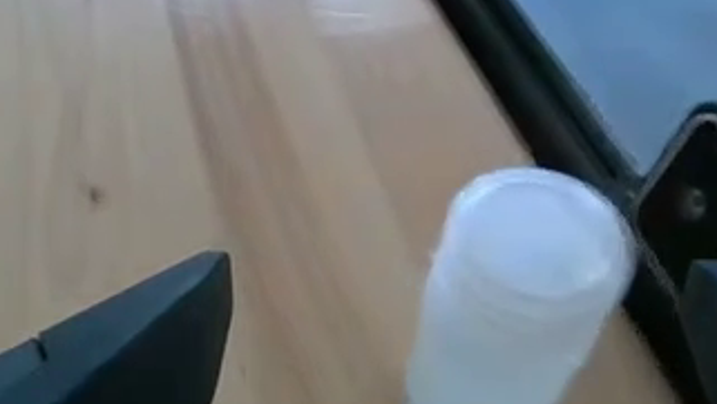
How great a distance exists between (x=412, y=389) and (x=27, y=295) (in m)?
0.09

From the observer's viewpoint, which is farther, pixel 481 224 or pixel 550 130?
pixel 550 130

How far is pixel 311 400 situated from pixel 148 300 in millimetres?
86

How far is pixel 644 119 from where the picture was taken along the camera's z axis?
4.873 feet

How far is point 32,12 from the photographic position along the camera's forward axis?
0.25 meters

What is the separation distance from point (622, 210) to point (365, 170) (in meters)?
0.07

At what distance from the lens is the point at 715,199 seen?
16.1cm

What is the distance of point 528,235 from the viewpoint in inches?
4.85

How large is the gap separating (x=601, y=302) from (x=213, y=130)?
0.14 metres

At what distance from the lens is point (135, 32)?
0.24 m

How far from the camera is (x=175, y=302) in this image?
8.8cm

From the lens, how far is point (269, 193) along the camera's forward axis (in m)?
0.20

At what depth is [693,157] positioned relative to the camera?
16.5cm

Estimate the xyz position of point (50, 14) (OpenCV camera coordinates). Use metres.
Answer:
(-0.104, -0.064, 0.247)

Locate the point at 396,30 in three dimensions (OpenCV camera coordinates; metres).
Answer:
(0.014, -0.063, 0.260)

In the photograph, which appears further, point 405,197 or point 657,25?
point 657,25

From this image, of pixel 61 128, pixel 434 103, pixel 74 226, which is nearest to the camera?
pixel 74 226

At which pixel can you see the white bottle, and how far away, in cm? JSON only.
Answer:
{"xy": [512, 306], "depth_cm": 11.9}
